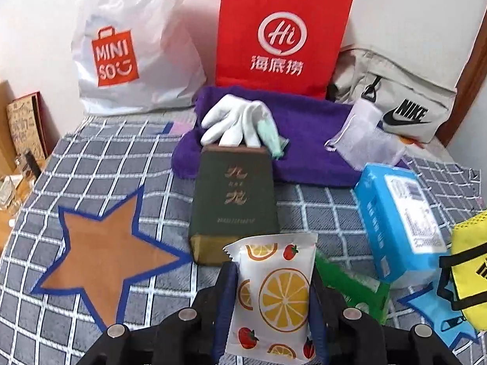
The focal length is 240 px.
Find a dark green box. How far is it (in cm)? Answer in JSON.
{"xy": [233, 206], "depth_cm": 21.1}
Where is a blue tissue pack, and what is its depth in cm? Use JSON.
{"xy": [398, 222], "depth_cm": 24.3}
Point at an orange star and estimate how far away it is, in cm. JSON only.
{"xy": [104, 253], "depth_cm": 21.5}
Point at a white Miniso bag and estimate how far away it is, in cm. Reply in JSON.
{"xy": [131, 41], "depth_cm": 24.7}
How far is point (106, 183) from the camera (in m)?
0.275
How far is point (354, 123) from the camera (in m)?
0.376
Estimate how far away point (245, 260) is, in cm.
11.1
